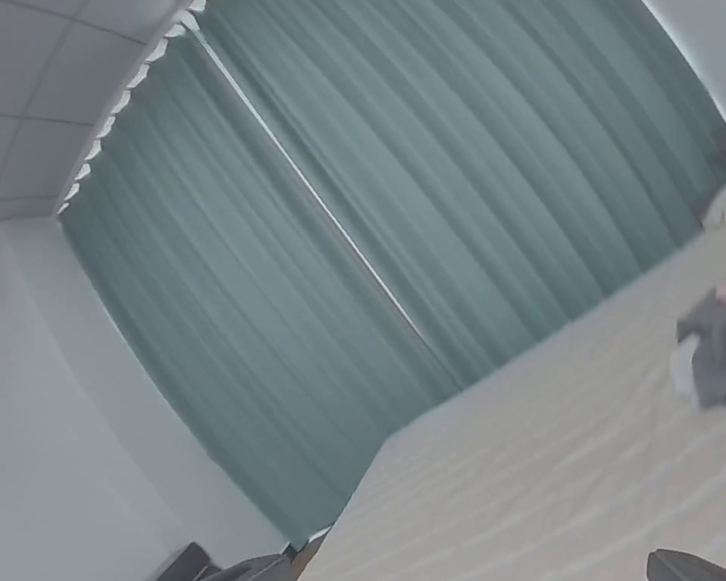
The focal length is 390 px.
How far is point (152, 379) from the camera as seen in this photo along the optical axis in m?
2.522

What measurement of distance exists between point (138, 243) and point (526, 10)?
2383mm

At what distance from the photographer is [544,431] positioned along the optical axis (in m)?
0.706

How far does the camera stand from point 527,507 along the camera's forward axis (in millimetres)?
516

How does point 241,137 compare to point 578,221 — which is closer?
point 578,221

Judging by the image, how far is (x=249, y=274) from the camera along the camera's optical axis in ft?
6.909

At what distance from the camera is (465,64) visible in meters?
1.563

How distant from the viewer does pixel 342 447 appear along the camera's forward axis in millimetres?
2092

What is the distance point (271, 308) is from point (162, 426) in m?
1.114

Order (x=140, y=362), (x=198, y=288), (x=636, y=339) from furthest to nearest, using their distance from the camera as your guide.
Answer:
(x=140, y=362)
(x=198, y=288)
(x=636, y=339)

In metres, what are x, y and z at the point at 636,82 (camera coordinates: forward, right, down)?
(1.335, 1.079, -0.942)

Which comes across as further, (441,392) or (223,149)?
(223,149)

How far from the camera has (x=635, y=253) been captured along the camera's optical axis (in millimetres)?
1424

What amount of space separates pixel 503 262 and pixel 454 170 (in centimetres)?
44.7

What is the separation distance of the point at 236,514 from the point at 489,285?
2079 millimetres

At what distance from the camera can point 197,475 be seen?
2269 millimetres

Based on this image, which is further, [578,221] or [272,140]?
[272,140]

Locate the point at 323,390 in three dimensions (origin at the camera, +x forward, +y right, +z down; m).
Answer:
(2.069, -0.217, 0.523)

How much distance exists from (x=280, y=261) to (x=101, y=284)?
146.4cm

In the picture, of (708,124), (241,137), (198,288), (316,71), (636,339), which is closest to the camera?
(636,339)

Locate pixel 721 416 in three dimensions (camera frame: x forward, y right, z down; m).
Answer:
(0.359, 0.468, 0.151)

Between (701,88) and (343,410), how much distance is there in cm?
231.6

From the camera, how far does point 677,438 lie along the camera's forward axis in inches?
15.58
